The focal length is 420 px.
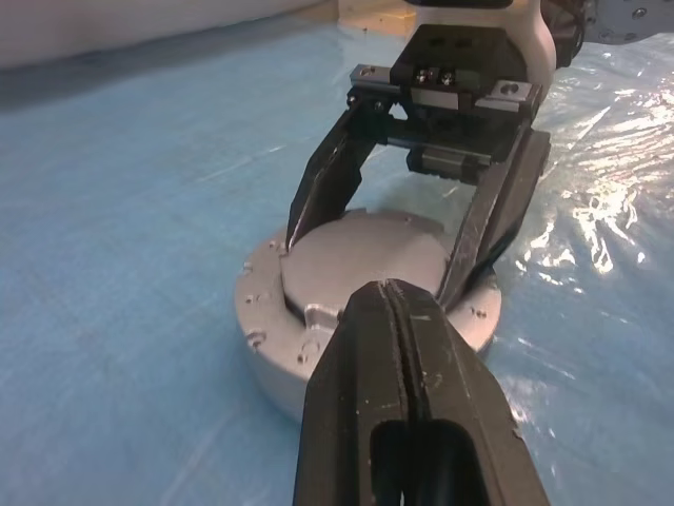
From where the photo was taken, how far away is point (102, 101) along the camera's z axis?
1.351 feet

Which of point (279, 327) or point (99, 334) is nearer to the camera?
point (279, 327)

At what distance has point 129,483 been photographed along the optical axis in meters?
0.135

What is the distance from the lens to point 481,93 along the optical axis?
0.477ft

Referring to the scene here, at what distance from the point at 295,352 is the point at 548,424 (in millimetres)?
96

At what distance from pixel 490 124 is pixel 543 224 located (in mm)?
109

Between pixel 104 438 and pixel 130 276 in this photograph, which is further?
pixel 130 276

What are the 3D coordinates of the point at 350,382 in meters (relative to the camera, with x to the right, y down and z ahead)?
(0.002, 0.020, 0.065)

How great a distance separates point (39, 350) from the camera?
177 millimetres

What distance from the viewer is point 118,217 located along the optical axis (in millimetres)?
252

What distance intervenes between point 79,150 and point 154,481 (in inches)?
11.45

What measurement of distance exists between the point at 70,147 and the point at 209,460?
30.3 centimetres

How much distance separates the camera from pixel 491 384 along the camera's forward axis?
6.5 cm

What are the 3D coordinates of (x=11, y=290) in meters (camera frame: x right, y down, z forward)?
(-0.165, 0.017, 0.206)

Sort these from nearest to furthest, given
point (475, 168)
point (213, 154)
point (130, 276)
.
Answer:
point (475, 168) < point (130, 276) < point (213, 154)

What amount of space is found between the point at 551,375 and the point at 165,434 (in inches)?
5.79

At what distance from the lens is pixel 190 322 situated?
18.7 centimetres

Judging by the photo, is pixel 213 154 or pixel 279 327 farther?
pixel 213 154

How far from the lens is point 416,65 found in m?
0.155

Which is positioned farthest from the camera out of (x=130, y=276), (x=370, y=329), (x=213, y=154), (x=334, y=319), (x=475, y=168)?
(x=213, y=154)

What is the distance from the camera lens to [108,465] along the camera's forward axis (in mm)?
140

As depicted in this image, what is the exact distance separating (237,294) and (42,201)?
0.688 ft

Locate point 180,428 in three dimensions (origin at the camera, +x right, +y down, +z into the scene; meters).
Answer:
(-0.057, 0.062, 0.149)
